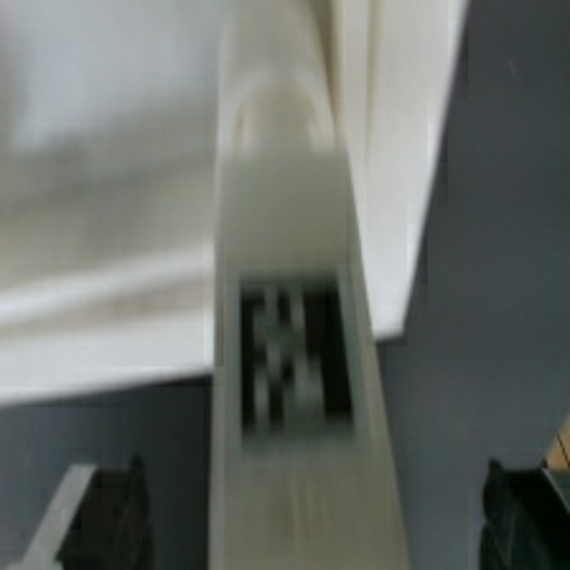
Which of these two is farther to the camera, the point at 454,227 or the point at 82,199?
the point at 454,227

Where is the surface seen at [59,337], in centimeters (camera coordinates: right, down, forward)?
(-8.9, 1.2, 15.7)

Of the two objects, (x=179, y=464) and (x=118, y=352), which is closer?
(x=118, y=352)

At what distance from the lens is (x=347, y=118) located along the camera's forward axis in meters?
0.12

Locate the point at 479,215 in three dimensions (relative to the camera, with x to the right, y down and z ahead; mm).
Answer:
(90, -17, 190)

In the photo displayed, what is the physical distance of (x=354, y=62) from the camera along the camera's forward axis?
11.7cm

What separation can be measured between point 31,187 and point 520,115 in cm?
19.6

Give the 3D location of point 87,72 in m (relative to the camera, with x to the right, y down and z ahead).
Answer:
(-0.069, -0.040, 0.138)

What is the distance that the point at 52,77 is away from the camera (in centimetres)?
13.8

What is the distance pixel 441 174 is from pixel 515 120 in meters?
0.03

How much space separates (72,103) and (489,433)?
0.28m

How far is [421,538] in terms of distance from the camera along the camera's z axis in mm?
361

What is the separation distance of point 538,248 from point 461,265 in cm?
3.9

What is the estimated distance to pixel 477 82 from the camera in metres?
0.16

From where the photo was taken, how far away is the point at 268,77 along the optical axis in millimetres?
127

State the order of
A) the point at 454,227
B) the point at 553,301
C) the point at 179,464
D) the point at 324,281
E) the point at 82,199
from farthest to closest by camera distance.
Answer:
the point at 179,464 > the point at 553,301 > the point at 454,227 > the point at 82,199 > the point at 324,281

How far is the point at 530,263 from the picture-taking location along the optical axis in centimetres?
20.8

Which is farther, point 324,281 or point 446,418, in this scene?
point 446,418

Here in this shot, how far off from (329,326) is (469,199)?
0.12 m

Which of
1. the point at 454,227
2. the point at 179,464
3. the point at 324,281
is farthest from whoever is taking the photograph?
the point at 179,464

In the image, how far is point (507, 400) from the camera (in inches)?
10.55

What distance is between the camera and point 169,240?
0.480 feet

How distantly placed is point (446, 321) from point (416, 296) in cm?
2.6
